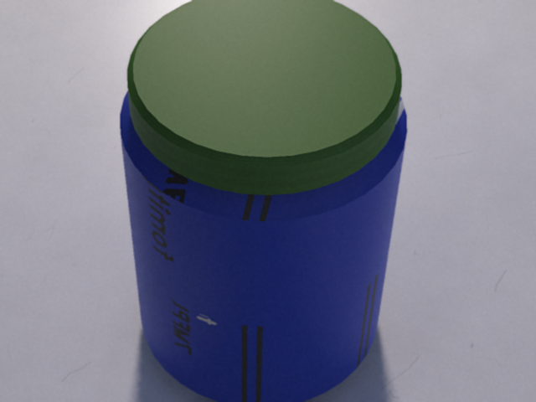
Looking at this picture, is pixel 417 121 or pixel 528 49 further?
pixel 528 49

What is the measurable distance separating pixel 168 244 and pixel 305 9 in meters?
0.085

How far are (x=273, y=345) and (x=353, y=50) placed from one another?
0.098 metres

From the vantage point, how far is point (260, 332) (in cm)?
34.4

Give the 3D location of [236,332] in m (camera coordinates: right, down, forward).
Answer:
(-0.010, 0.042, 0.345)

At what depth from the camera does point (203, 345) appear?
35.6 cm

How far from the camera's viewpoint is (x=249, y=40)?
329 millimetres

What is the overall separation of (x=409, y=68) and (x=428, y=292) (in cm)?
13.5

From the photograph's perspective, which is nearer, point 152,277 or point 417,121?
point 152,277

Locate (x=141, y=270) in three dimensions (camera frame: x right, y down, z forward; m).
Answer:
(-0.042, 0.023, 0.361)

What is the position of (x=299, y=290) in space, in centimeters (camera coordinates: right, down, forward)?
(1.0, 2.7, 33.1)

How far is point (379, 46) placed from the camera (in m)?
0.328

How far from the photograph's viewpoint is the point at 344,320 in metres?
0.355

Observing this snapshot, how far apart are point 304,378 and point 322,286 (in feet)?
0.157

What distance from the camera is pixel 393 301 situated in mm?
417

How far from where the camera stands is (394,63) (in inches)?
12.71

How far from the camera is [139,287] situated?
0.375m

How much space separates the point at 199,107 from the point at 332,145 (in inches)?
1.58

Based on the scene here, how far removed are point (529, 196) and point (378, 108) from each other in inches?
6.63

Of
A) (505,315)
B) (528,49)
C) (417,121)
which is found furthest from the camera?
(528,49)

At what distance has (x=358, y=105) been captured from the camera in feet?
1.017

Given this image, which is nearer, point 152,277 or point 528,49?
point 152,277

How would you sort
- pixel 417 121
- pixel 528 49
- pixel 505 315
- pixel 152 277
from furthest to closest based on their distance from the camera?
pixel 528 49
pixel 417 121
pixel 505 315
pixel 152 277
